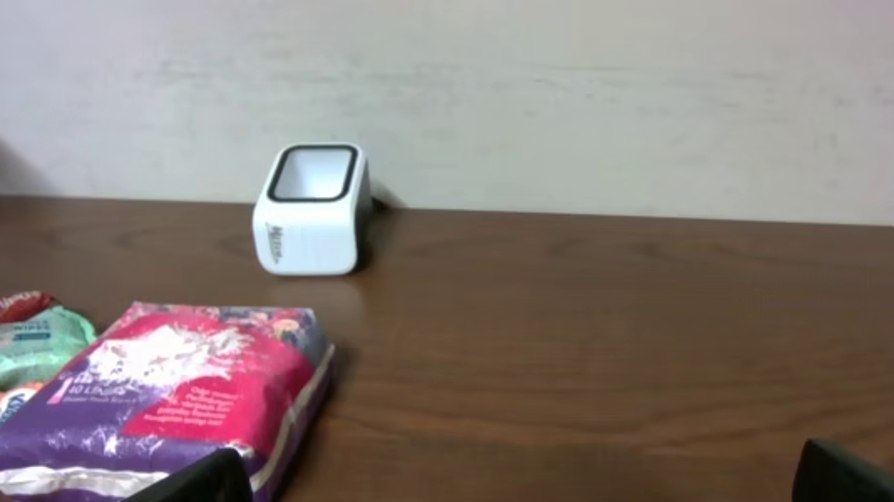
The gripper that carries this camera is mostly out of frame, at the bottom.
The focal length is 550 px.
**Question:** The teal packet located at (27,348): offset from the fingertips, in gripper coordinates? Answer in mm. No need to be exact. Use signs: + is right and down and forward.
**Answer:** -302, 96, 216

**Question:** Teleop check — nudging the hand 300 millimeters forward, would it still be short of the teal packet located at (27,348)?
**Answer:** No

